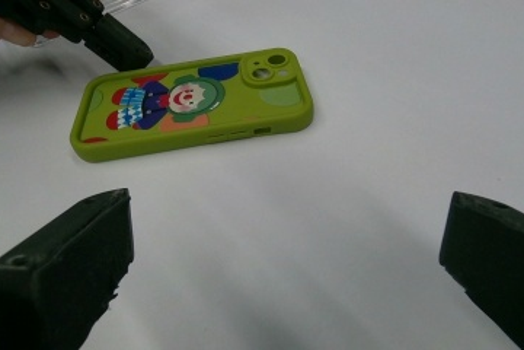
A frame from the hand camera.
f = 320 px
Estimate the physical length of the green case at (163, 108) from the picture.
Options: 15.0 cm | 4.2 cm | 7.9 cm | 28.6 cm
15.0 cm
